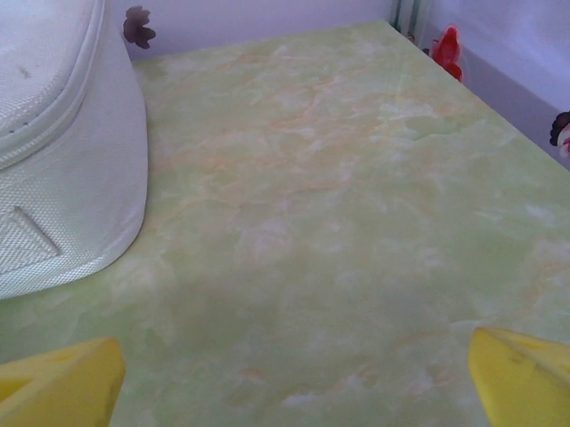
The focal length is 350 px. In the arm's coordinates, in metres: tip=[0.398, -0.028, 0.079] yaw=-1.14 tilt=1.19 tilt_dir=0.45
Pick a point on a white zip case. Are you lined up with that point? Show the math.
White zip case: at (62, 151)
Spot straight below the gripper: (302, 414)
Gap right in the picture ≈ -0.095 m
Gap up in the picture ≈ 0.082 m
Picture right, in the arm's axes = (cos(yaw), sin(yaw)) = (cos(-1.14), sin(-1.14)) = (0.418, -0.909)
Picture up, in the arm's axes = (-sin(yaw), cos(yaw)) = (0.909, 0.418)
Move = gap right × picture right + gap up × picture up = -0.095 × (0.418, -0.909) + 0.082 × (0.909, 0.418) = (0.035, 0.121) m
New position = tip + move = (0.398, -0.028) + (0.035, 0.121) = (0.433, 0.093) m
Length of the move = √(0.035² + 0.121²) = 0.126 m
Lined up (within 0.02 m)? 0.126 ≥ 0.02, so no
